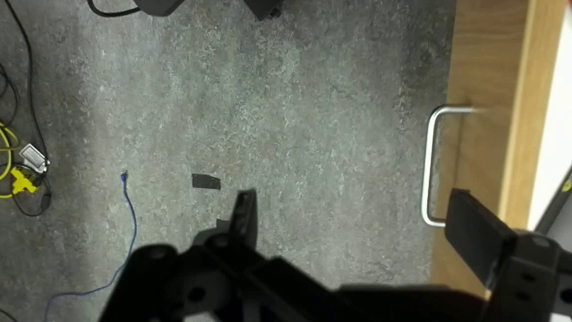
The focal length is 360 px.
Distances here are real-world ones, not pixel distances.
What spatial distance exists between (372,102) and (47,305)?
1506mm

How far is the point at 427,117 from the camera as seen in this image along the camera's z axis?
1014 millimetres

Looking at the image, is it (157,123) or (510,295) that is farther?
(157,123)

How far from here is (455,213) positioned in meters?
0.155

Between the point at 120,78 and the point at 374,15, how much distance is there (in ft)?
2.594

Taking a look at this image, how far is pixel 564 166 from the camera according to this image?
0.344m

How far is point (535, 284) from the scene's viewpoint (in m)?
0.090

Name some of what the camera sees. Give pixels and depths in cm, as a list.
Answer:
- grey floor (309, 128): 108.1 cm

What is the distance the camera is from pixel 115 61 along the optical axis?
112.9cm

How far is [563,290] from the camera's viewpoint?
114mm

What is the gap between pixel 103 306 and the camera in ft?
4.686

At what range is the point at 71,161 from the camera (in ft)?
4.134

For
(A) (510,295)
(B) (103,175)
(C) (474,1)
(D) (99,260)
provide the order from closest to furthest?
(A) (510,295) → (C) (474,1) → (B) (103,175) → (D) (99,260)

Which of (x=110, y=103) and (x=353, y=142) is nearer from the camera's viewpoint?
(x=353, y=142)

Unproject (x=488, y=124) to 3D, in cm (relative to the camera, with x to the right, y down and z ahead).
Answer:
(14.3, -2.6, 25.9)

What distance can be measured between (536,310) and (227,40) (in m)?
1.069

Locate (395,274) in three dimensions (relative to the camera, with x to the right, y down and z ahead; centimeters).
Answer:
(34.6, 36.1, 115.8)

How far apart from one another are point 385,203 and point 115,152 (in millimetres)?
899
